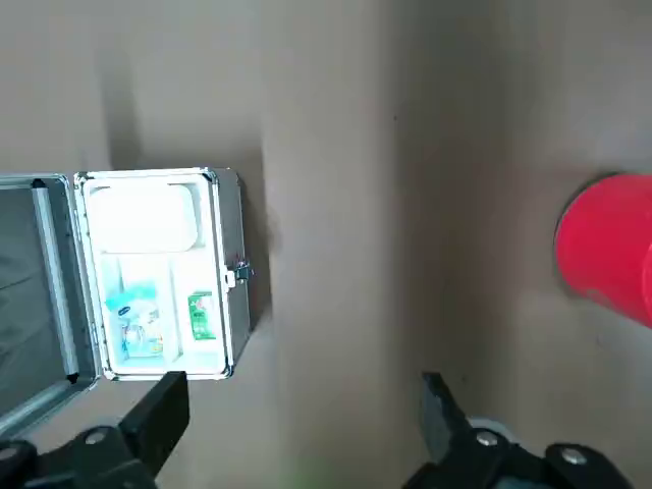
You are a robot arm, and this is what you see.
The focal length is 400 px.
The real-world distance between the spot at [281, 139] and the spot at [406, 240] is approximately 22.5 cm.
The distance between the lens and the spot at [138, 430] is 10.6 cm.
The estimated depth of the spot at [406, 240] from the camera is 56.3 cm.
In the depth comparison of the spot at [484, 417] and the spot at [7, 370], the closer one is the spot at [7, 370].
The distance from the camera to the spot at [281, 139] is 53.8 cm.
